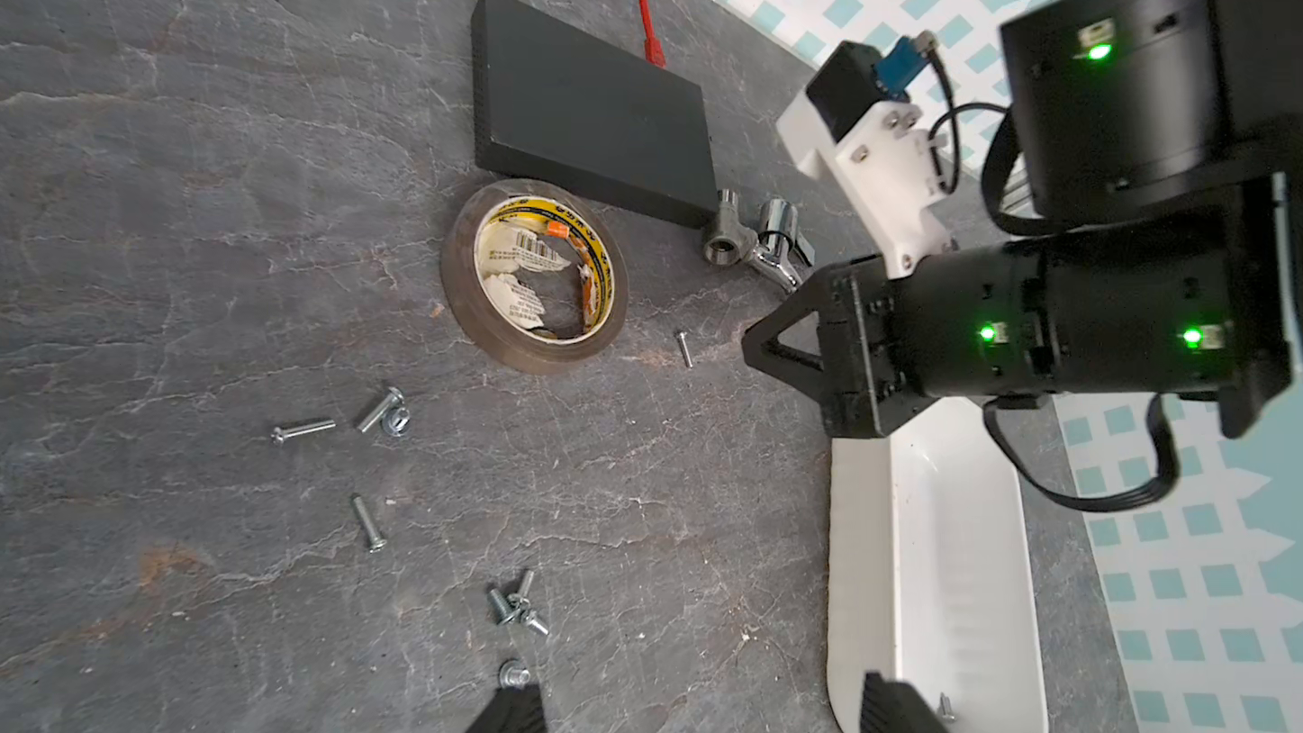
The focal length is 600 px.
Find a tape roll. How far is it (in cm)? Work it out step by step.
Position in the image: (520, 215)
Endpoints: (457, 320), (606, 230)
Apparent size = √((606 - 457)² + (320 - 230)²) = 174 px
Physical size ≈ 9.8 cm
Depth = focal length · physical size / apparent size = 600 · 9.8 / 174 = 33.8 cm
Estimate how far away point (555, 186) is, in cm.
35.9
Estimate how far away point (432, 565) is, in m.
0.263
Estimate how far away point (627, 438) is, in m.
0.342
